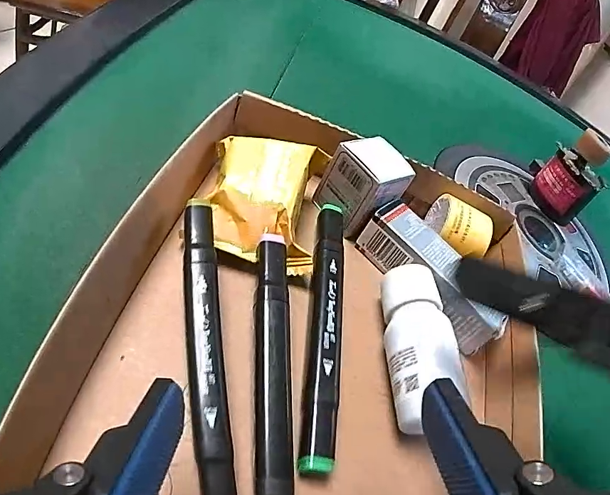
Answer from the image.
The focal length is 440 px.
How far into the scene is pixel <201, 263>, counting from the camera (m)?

0.188

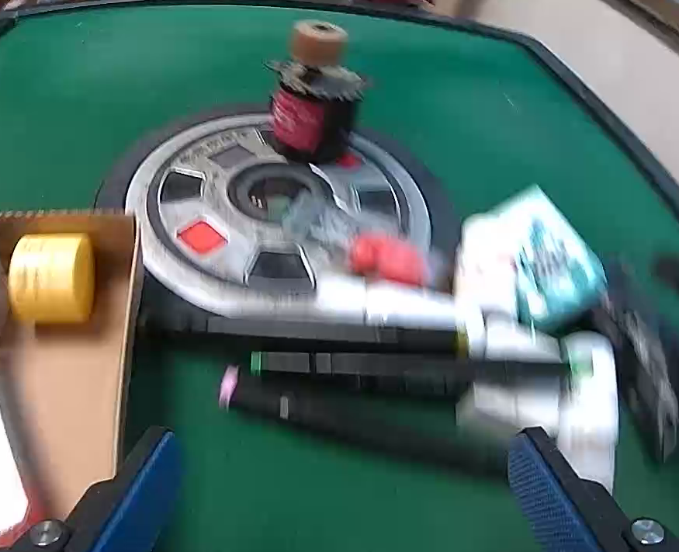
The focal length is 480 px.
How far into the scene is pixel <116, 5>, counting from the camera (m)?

0.497

